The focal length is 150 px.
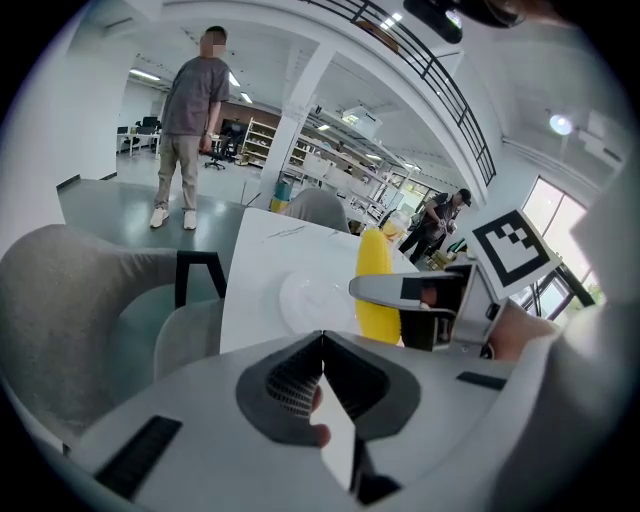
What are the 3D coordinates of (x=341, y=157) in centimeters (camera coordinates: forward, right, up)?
(188.7, 29.8, 139.6)

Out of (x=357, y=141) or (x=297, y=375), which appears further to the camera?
(x=357, y=141)

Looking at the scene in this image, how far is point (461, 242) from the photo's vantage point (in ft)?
10.68

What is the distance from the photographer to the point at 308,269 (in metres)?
0.29

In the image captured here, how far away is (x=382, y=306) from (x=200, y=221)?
1.83 meters

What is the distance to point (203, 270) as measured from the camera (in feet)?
2.98

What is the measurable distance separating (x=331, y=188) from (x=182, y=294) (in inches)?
96.69

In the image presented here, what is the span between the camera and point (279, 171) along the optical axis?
1.76 m

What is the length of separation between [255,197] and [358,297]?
2.15 metres

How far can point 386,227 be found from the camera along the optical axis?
16.46 inches

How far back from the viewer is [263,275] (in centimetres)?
23.0

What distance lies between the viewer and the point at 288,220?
0.43 m

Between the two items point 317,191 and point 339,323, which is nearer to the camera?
point 339,323

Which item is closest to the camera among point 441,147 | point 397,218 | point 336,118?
point 397,218

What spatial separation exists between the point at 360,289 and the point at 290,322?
4.13 inches

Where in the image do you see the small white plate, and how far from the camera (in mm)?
[305, 299], 232 mm

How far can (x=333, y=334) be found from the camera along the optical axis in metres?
0.10

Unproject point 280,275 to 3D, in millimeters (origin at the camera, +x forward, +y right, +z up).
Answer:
(248, -67, -31)

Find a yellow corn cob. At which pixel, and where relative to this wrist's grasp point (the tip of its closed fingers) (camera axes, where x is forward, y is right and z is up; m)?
(377, 321), offset (0.033, 0.051, -0.013)
